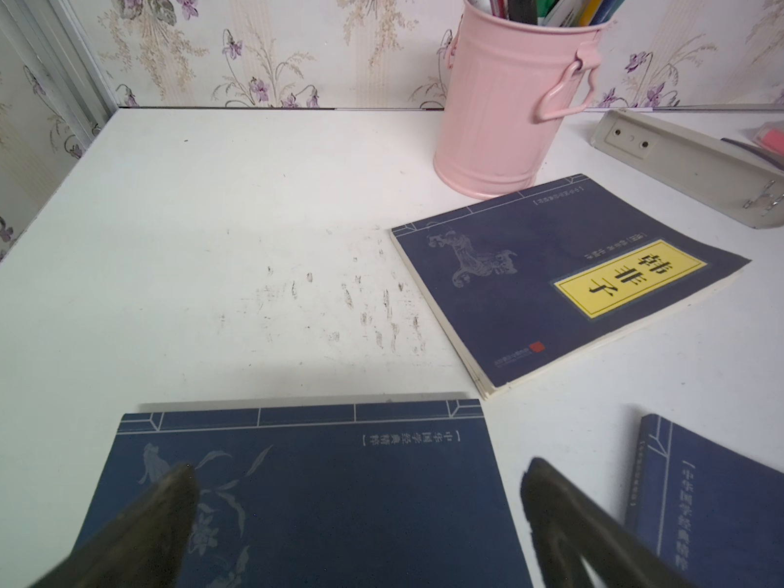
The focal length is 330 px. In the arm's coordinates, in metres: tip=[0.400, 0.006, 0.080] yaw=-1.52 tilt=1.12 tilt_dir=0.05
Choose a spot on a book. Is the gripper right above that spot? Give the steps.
Book: pixel (329, 508)
Spot straight below the gripper: (364, 506)
Error right in the image ~ -0.016 m
Error up in the image ~ -0.001 m
Image right, in the arm's axes = (cos(yaw), sin(yaw)) = (cos(-1.52), sin(-1.52)) = (0.051, -0.999)
Image up, in the arm's axes = (-sin(yaw), cos(yaw)) = (0.999, 0.051)
Move = error right * image right + error up * image up = -0.016 * (0.051, -0.999) + (-0.001) * (0.999, 0.051) = (-0.002, 0.016) m
New position = tip + move = (0.400, 0.006) + (-0.002, 0.016) = (0.398, 0.022) m
Length of the move = sqrt((-0.002)**2 + 0.016**2) = 0.016 m
Lined up (within 0.02 m)? 0.016 < 0.02, so yes
